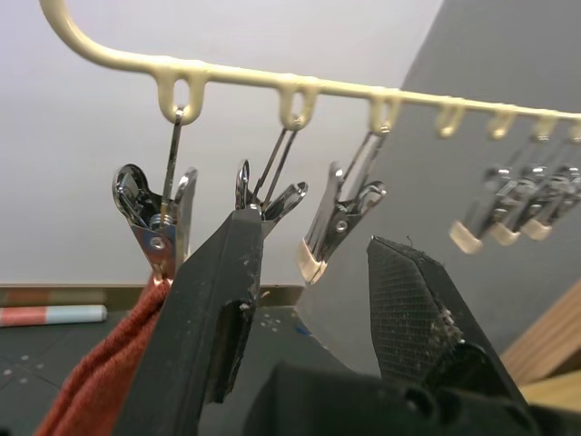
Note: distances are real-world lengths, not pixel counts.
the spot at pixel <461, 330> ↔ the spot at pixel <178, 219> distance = 10.0 centimetres
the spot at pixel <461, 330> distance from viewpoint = 6.5 centimetres
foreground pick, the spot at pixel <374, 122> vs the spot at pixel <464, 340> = the spot at pixel <464, 340>
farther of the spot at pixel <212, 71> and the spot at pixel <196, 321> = the spot at pixel <212, 71>
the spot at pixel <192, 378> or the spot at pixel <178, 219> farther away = the spot at pixel <178, 219>
